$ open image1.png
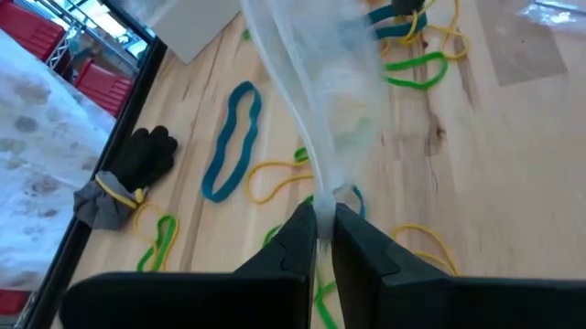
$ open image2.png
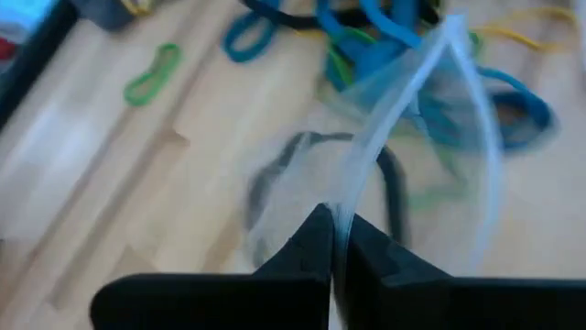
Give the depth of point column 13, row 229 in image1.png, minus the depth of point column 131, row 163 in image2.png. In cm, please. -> 70.7 centimeters
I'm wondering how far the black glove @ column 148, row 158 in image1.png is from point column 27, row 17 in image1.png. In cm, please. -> 131.8 centimeters
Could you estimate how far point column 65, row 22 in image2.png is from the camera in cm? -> 33.3 centimeters
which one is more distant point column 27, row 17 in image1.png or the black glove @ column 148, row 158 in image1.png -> point column 27, row 17 in image1.png
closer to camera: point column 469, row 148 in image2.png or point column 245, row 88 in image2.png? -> point column 469, row 148 in image2.png
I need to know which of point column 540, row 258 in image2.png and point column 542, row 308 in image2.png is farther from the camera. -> point column 540, row 258 in image2.png
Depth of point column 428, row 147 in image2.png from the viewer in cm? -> 20.2 centimeters
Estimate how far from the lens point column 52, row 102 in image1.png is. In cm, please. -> 109.9 centimeters
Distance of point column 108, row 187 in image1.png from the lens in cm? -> 35.9 centimeters
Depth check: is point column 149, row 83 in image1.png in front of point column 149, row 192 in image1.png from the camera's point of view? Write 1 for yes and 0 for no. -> 0
